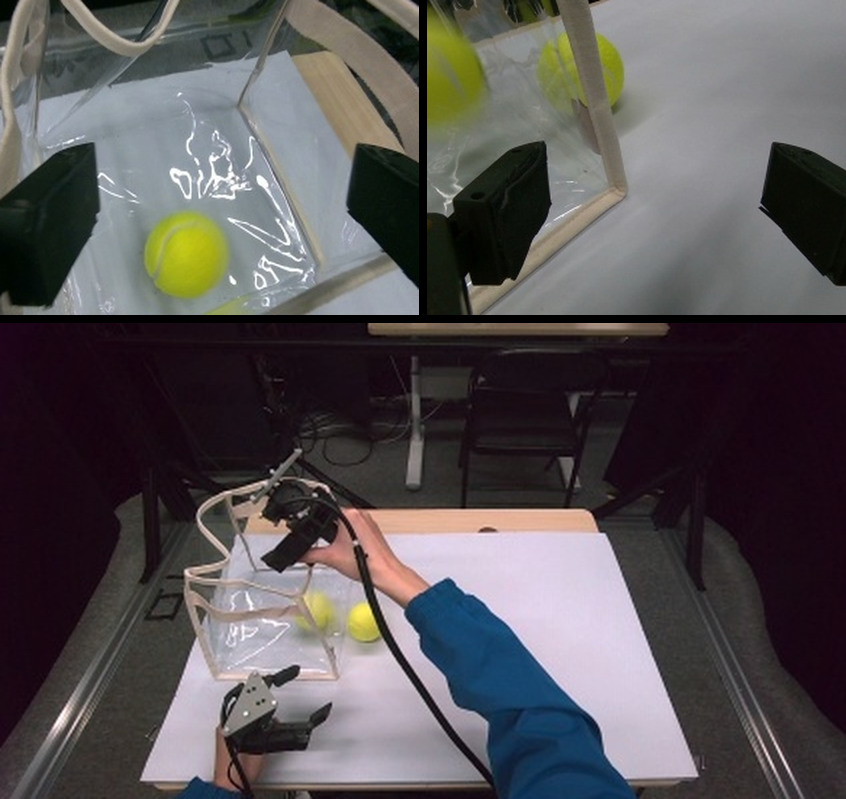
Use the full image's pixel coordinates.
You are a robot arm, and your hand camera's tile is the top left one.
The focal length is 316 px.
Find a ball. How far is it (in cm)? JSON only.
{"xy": [187, 253], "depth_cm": 24.7}
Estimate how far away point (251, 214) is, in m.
0.316
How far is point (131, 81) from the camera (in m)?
0.354
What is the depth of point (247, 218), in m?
0.314
